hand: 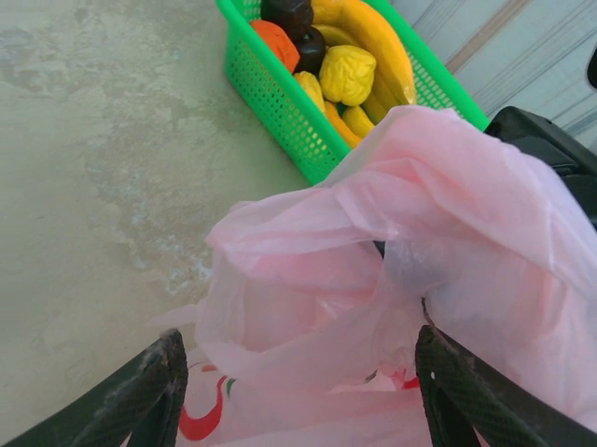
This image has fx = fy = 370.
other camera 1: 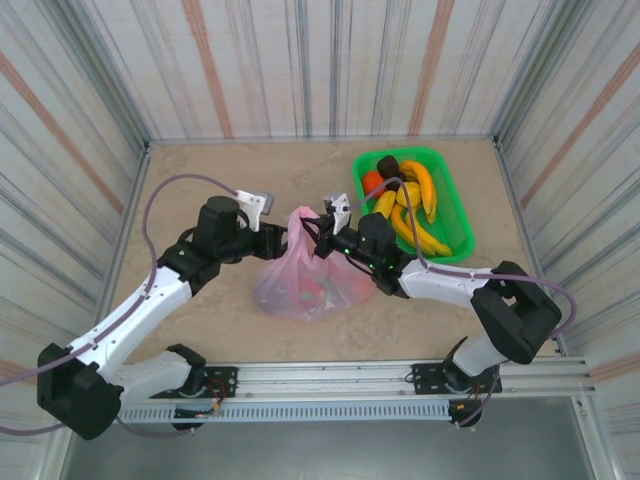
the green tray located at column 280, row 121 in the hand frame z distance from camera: 38.1 centimeters
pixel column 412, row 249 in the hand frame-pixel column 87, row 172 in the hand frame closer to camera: Pixel column 412, row 249 in the hand frame
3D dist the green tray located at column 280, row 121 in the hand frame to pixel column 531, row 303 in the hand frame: 32.6 centimeters
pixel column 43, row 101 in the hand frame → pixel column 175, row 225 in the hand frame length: 15.9 centimeters
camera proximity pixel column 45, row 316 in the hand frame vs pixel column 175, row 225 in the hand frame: Pixel column 45, row 316 in the hand frame
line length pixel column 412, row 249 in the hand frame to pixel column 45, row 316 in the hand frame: 25.9 centimeters
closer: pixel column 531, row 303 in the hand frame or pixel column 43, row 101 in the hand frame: Pixel column 531, row 303 in the hand frame
